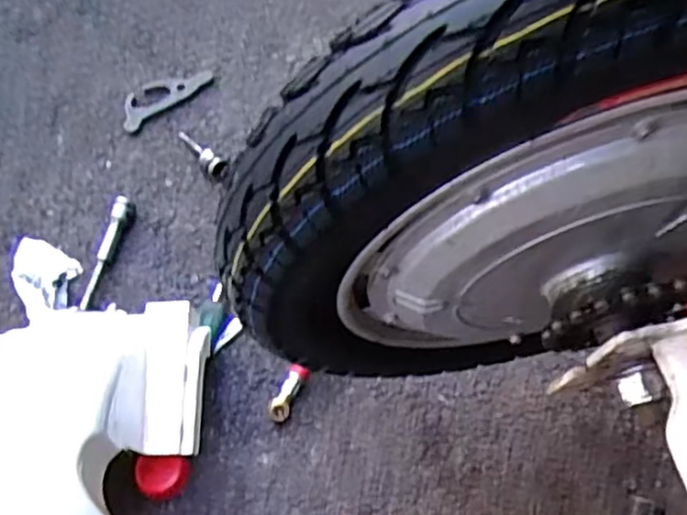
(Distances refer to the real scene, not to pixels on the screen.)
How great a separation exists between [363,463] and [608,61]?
453 mm

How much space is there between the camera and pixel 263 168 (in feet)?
0.881

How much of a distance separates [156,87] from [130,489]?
45.6cm

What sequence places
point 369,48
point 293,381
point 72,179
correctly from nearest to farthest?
1. point 369,48
2. point 293,381
3. point 72,179

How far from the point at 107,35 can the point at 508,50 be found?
74.2 centimetres

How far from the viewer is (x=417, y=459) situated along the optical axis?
23.43 inches

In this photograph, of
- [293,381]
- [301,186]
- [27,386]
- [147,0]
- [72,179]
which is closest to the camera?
[301,186]

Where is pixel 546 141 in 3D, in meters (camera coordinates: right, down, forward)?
(0.076, -0.043, 0.256)

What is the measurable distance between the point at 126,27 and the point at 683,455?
0.784 meters

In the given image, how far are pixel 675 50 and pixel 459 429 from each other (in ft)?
1.477

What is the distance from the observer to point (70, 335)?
0.601 m

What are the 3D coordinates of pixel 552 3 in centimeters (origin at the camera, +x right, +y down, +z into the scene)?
(6.4, -7.8, 21.0)

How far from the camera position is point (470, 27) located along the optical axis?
0.218 meters

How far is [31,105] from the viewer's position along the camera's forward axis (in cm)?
78.9

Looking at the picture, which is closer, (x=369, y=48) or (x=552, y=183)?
(x=369, y=48)

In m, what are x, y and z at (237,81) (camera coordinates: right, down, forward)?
(-0.124, -0.206, 0.803)

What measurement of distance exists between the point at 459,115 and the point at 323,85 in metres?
0.053

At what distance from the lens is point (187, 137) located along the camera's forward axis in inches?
30.08

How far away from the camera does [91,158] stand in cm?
75.3

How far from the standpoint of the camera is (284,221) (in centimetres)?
27.2

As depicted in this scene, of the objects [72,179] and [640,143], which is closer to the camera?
[640,143]

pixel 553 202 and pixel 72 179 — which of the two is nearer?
pixel 553 202

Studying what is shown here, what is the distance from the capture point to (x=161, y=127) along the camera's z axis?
77.0 cm
